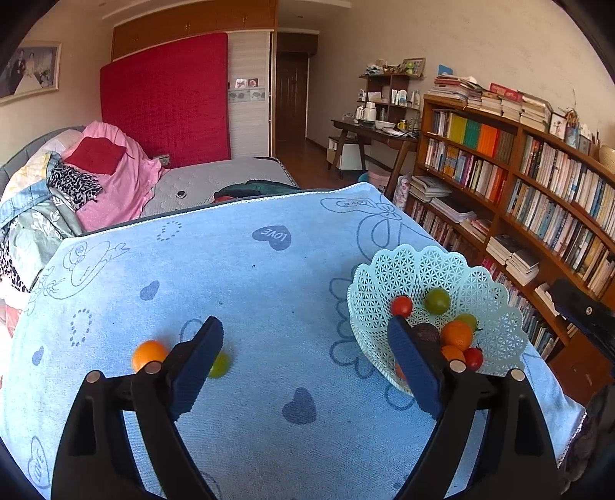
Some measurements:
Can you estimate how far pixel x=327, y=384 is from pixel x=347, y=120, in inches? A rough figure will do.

111 inches

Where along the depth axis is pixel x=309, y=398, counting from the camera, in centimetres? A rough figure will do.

19 centimetres

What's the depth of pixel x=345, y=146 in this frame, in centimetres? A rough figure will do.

259 centimetres

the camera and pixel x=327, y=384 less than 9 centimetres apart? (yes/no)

no

